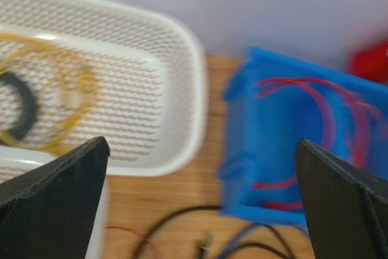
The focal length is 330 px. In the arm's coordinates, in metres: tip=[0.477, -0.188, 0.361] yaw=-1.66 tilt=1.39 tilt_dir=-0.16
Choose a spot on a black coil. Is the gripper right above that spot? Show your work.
Black coil: pixel (21, 91)
Spot straight below the gripper: (106, 237)
Gap right in the image ≈ -0.142 m
Gap up in the image ≈ 0.173 m
Image right, in the arm's axes = (cos(yaw), sin(yaw)) = (cos(-1.66), sin(-1.66)) = (-0.089, -0.996)
Image up, in the arm's axes = (-sin(yaw), cos(yaw)) = (0.996, -0.089)
Move = gap right × image right + gap up × image up = -0.142 × (-0.089, -0.996) + 0.173 × (0.996, -0.089) = (0.185, 0.126) m
New position = tip + move = (0.477, -0.188) + (0.185, 0.126) = (0.662, -0.062) m
Length of the move = √(0.185² + 0.126²) = 0.224 m
Lined up (within 0.02 m)? 0.224 ≥ 0.02, so no
